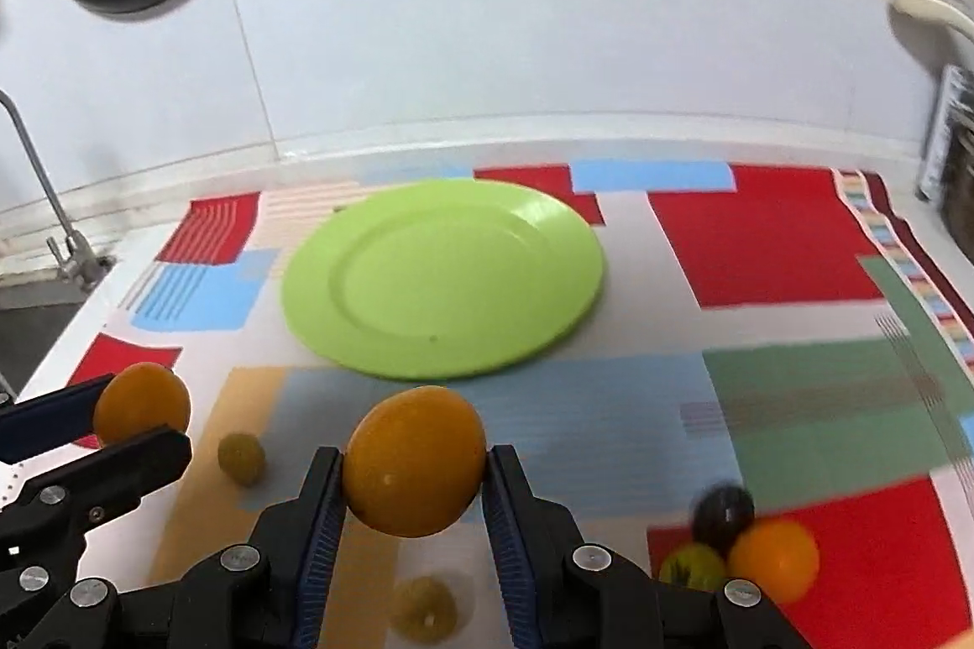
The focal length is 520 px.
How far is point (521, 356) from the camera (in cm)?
26.8
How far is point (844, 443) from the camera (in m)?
0.202
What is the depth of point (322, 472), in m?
0.104
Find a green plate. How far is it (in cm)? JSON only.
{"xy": [432, 280], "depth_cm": 35.2}
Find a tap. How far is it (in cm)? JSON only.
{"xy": [81, 269], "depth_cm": 46.4}
